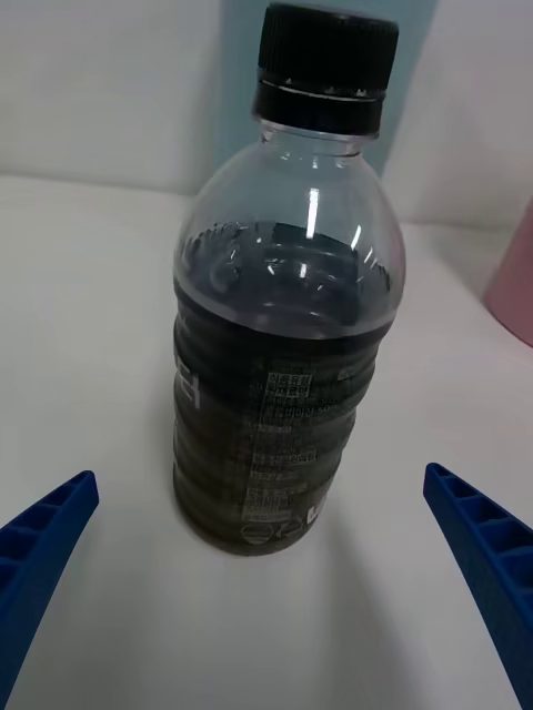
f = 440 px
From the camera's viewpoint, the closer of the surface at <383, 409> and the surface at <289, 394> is the surface at <289, 394>.
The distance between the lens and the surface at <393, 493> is 8.6 inches.
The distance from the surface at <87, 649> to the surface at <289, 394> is 4.5 inches.
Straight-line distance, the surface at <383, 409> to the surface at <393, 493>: 2.4 inches.
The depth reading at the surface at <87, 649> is 5.8 inches.
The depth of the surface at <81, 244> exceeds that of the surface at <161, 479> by 6.8 inches.
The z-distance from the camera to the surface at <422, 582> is 7.2 inches.
